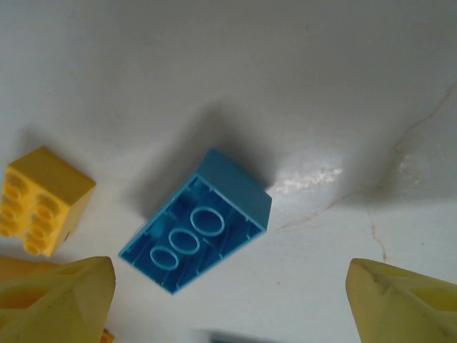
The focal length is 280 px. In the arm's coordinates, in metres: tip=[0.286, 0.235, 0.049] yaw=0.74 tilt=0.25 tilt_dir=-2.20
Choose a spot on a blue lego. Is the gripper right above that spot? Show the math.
Blue lego: pixel (218, 212)
Going straight down, the gripper lands at: (238, 248)
Error right in the image ≈ -0.008 m
Error up in the image ≈ 0.014 m
Image right, in the arm's axes = (cos(yaw), sin(yaw)) = (cos(0.74), sin(0.74)) = (0.738, 0.674)
Image up, in the arm's axes = (-sin(yaw), cos(yaw)) = (-0.674, 0.738)
Move = error right × image right + error up × image up = -0.008 × (0.738, 0.674) + 0.014 × (-0.674, 0.738) = (-0.015, 0.005) m
Goal = tip + move = (0.286, 0.235) + (-0.015, 0.005) = (0.271, 0.240) m
Length of the move = √((-0.015)² + 0.005²) = 0.016 m
Lined up (within 0.02 m)? 0.016 < 0.02, so yes
